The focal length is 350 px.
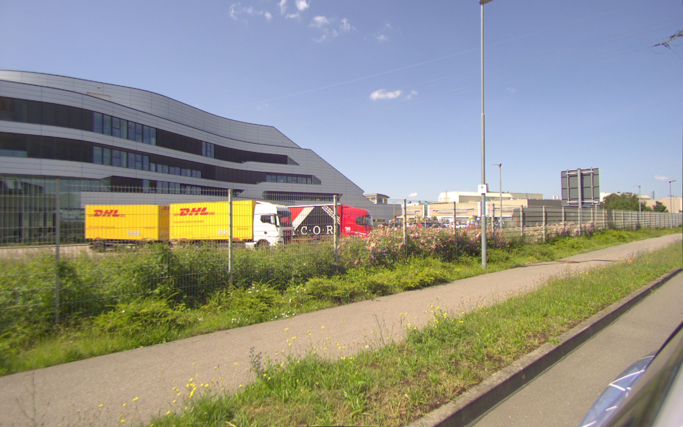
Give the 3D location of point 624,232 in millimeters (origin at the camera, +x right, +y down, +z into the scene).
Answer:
(17395, 1339, 21370)

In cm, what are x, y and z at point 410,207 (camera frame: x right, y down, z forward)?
(206, -5, 990)

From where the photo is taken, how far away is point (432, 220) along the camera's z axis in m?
10.5

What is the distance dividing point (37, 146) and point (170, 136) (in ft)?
60.6

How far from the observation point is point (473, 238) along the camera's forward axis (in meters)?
12.1

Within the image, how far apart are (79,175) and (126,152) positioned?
7.47 meters

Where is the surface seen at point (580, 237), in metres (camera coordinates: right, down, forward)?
(12.34, 1.39, 17.90)

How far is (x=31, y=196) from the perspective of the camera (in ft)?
15.6

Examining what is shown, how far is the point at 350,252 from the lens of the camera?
868 centimetres

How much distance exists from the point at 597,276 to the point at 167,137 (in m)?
62.2

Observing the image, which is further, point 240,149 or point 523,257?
point 240,149

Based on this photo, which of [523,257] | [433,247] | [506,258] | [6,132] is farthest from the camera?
[6,132]

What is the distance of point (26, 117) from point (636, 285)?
57305mm

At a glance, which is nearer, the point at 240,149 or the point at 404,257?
the point at 404,257

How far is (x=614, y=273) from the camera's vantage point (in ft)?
24.9

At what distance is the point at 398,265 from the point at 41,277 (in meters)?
6.93

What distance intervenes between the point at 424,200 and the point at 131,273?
24.8 feet

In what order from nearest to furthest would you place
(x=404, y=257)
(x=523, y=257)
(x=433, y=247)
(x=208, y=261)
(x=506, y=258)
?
1. (x=208, y=261)
2. (x=404, y=257)
3. (x=433, y=247)
4. (x=506, y=258)
5. (x=523, y=257)

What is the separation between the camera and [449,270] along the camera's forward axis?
9.32 metres

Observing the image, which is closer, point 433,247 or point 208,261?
point 208,261

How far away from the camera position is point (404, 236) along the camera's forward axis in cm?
974

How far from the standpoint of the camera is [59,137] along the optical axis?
44.2 meters

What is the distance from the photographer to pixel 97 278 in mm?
5983
